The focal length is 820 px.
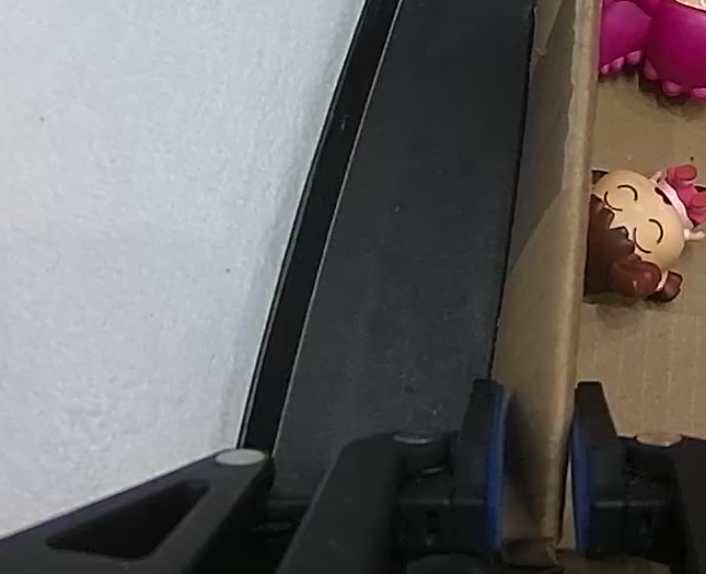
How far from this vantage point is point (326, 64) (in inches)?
10.36

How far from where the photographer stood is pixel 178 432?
229 millimetres

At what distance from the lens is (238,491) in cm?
8.9

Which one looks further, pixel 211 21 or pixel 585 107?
pixel 211 21

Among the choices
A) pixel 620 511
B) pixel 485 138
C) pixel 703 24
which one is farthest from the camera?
pixel 485 138

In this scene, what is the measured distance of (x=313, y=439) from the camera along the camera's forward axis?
0.22m

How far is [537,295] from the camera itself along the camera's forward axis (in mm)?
153

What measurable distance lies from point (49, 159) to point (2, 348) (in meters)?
0.06

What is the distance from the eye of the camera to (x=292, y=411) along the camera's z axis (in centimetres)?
22.7

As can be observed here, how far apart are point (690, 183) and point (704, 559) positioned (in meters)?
0.17

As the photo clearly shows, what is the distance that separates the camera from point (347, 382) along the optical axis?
0.23 m

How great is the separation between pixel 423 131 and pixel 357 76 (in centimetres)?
2.7

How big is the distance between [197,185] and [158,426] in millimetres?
74

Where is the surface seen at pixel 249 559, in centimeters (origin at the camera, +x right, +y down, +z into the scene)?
(-1.2, 2.9, 8.5)

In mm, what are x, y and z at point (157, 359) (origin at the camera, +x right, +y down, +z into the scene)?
(-58, 22, 236)

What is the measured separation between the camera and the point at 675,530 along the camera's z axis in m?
0.09

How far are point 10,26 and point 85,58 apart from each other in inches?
1.53

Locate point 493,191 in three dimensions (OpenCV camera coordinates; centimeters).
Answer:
(4.3, -2.9, 24.6)

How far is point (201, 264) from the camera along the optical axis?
0.24 metres

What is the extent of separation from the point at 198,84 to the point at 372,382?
11.3cm

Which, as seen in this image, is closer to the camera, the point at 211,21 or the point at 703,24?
the point at 703,24

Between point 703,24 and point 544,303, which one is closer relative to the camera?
point 544,303

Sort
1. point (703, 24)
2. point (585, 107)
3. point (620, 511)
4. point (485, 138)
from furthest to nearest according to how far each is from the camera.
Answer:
point (485, 138)
point (703, 24)
point (585, 107)
point (620, 511)
